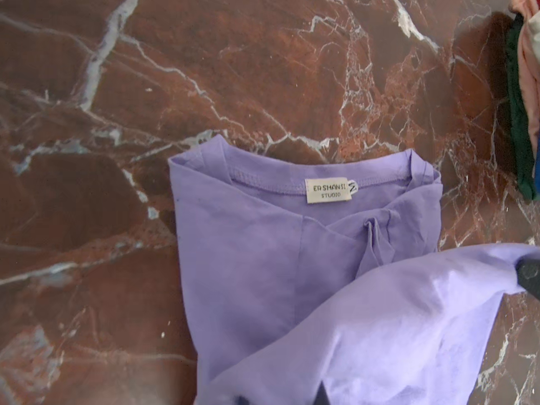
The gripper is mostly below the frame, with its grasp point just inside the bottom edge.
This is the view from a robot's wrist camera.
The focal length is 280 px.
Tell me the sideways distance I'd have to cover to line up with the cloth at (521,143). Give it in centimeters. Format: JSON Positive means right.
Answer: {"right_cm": 29.6}
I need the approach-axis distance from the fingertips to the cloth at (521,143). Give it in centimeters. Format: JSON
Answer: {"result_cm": 31.8}
